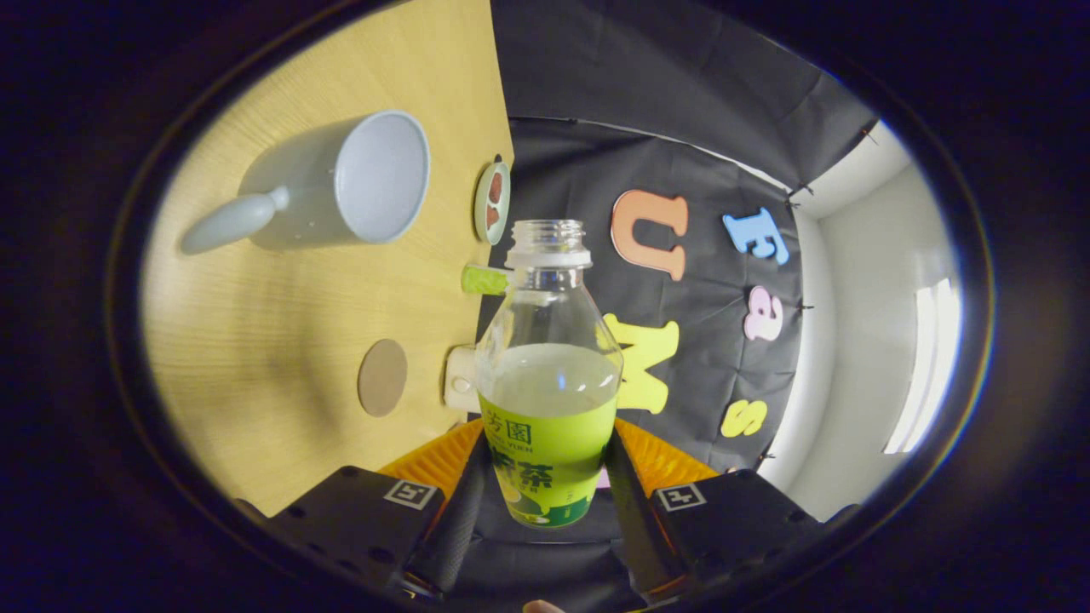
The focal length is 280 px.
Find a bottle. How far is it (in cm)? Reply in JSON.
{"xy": [547, 347], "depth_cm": 9.8}
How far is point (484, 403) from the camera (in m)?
0.104
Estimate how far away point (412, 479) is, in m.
0.075
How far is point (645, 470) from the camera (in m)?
0.087
